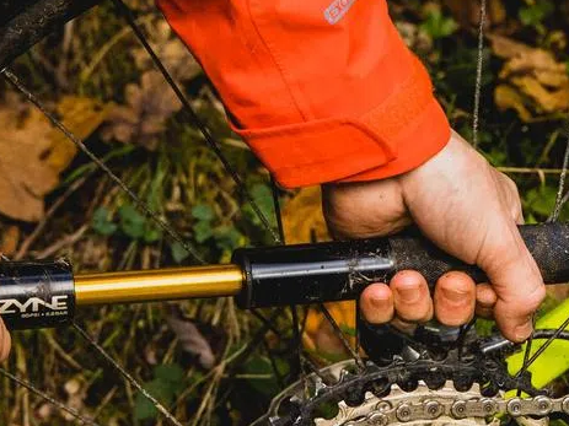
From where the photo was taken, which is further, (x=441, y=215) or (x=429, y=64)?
(x=429, y=64)

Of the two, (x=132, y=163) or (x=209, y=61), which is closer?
(x=209, y=61)

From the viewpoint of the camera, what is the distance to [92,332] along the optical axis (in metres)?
2.40

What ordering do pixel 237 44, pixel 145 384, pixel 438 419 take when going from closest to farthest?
pixel 237 44 < pixel 438 419 < pixel 145 384

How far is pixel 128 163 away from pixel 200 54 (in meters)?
1.26

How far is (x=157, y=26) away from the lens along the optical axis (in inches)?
107

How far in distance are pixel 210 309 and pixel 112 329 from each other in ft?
0.67

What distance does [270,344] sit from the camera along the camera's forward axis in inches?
90.6

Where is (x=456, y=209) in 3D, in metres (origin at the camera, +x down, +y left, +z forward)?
(0.00, -0.20, 1.36)

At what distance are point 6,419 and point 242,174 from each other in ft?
2.27

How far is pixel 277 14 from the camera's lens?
1238 millimetres

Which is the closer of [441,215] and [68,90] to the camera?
[441,215]

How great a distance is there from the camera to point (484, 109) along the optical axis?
2.60 metres

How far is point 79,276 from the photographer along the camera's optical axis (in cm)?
138

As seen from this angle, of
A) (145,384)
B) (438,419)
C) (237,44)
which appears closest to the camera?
(237,44)

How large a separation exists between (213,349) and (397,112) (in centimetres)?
116

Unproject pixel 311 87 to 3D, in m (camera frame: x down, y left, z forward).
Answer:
(-0.14, -0.03, 1.27)

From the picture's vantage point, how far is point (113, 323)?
7.84 ft

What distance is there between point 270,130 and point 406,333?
411mm

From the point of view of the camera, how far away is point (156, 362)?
237 cm

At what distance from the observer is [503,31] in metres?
2.67

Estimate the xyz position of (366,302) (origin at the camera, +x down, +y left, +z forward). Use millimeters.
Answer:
(109, -101, 1410)

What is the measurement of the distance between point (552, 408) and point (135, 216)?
1182 mm
